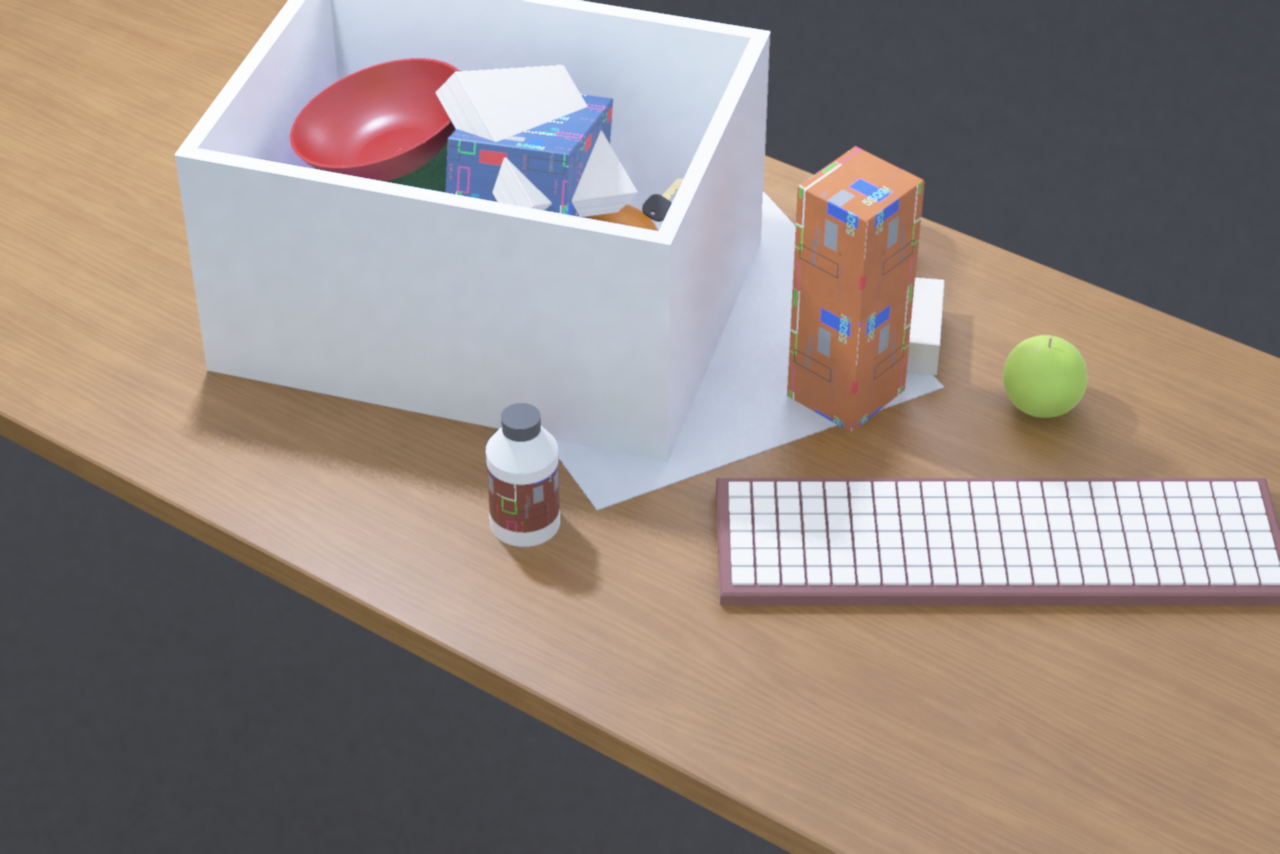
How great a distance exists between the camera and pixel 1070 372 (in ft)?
6.685

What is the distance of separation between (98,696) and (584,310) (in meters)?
1.252

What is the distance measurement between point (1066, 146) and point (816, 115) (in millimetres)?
379

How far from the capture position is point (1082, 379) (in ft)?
6.714

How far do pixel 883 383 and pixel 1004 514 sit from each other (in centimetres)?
16.3

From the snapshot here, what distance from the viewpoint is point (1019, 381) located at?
80.46 inches

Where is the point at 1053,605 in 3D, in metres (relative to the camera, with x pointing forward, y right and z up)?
(1.917, 0.312, -0.135)

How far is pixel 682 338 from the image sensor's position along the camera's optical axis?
1.998 metres

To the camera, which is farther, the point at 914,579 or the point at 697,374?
the point at 697,374

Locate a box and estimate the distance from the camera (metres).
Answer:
[853, 287], 1.967 metres

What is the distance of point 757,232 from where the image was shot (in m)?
2.223

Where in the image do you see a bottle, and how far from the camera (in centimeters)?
(523, 478), 191.6 centimeters

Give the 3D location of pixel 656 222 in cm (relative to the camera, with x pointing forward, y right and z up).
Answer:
(225.3, 1.5, 18.1)

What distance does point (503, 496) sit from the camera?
1934 millimetres

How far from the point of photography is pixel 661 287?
1.918m

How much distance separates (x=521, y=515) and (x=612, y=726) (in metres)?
0.200

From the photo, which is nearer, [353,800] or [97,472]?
[97,472]

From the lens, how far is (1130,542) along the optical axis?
1944mm

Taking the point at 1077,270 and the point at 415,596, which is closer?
the point at 415,596
